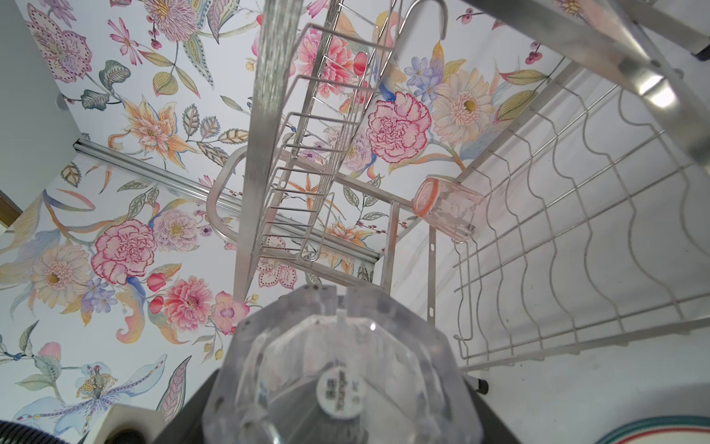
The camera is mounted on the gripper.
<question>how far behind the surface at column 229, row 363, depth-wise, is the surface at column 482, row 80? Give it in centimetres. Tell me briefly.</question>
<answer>Approximately 43.0 cm.</answer>
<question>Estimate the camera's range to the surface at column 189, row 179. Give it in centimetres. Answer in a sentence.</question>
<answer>I'd estimate 85.6 cm.</answer>
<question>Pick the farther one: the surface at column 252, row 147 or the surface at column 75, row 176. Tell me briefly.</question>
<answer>The surface at column 75, row 176, I'd say.</answer>
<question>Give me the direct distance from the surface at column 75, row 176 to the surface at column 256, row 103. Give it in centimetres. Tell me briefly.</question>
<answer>Around 97.9 cm, point to point.</answer>
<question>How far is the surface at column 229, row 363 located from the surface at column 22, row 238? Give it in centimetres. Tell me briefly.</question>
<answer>Best guess: 96.6 cm.</answer>
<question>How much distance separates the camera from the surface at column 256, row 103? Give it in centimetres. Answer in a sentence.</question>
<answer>It's roughly 11.9 cm from the lens.</answer>
